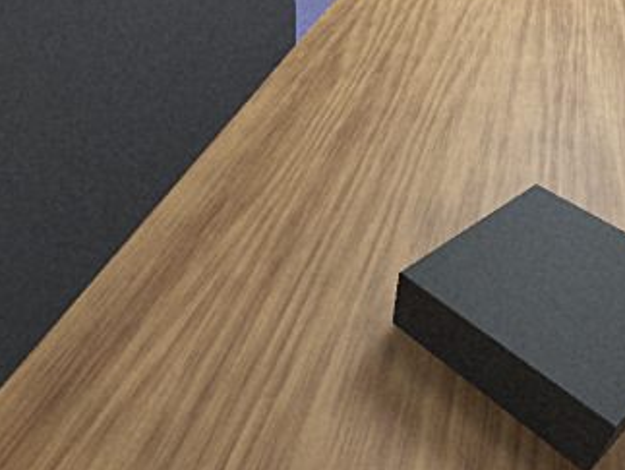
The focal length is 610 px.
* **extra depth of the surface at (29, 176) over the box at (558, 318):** 0.40 m
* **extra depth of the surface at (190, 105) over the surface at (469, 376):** 0.72 m
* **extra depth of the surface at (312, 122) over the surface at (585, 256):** 0.22 m
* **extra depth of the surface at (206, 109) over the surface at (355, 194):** 0.62 m
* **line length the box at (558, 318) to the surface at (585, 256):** 0.06 m
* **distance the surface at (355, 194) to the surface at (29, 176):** 0.42 m
